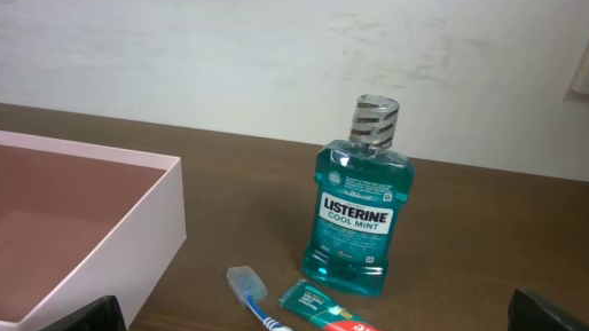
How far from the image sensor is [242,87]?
609mm

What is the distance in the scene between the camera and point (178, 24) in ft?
1.898

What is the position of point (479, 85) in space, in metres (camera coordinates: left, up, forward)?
(-0.281, 0.121, 0.560)

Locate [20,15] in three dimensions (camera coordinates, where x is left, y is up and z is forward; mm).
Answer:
(435, 238, 604)

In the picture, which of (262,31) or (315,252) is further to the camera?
(262,31)

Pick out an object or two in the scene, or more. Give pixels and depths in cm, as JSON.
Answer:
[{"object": "blue toothbrush", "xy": [277, 325], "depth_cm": 28.3}, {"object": "teal mouthwash bottle", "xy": [358, 209], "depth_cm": 29.1}]

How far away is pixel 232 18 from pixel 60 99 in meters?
0.346

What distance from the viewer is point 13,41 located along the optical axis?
24.59 inches

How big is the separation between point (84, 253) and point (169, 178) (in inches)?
4.71

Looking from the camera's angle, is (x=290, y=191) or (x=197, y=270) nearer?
(x=197, y=270)

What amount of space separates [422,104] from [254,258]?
0.374 m

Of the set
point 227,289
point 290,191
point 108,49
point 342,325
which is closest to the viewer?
point 342,325

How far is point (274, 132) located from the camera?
2.085 ft

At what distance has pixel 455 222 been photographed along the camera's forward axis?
0.457 meters

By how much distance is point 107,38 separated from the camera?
23.68 inches

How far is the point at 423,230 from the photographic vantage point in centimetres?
43.5

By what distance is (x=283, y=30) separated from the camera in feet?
1.846

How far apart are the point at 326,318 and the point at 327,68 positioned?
53.5 cm
